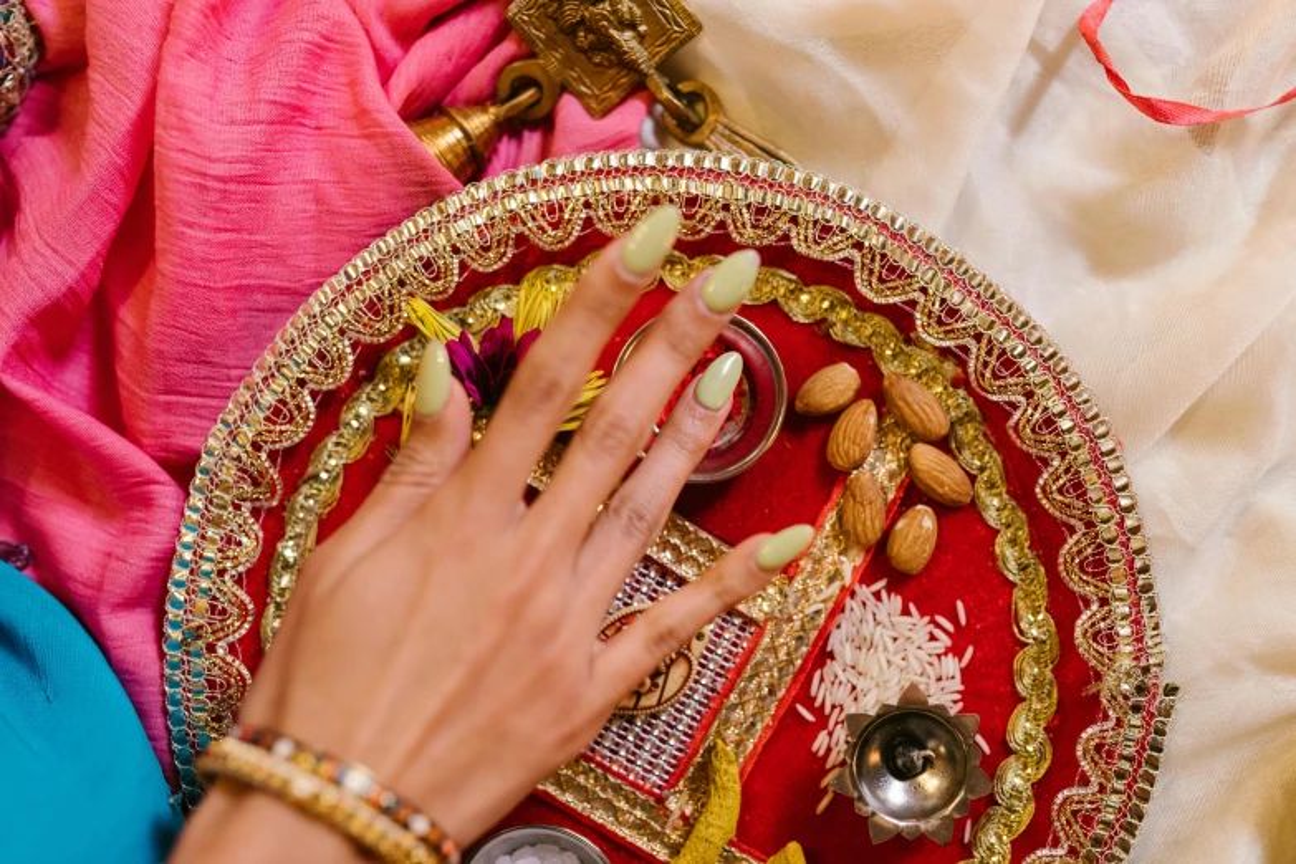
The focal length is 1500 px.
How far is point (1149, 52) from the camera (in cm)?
46.4
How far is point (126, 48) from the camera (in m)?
0.448
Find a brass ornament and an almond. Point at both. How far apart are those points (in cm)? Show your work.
Brass ornament: at (912, 768), depth ≈ 41.6 cm
Almond: at (863, 510), depth ≈ 43.1 cm
Difference in the image plane ≈ 7.2 cm
Depth difference = 43.1 − 41.6 = 1.5 cm
Total distance = √(difference in the image plane² + depth difference²) = √(7.2² + 1.5²) = 7.4 cm
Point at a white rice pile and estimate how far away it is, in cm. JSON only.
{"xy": [881, 664], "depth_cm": 43.6}
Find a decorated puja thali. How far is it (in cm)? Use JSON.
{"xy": [901, 500], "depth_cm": 43.9}
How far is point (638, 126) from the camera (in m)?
0.476
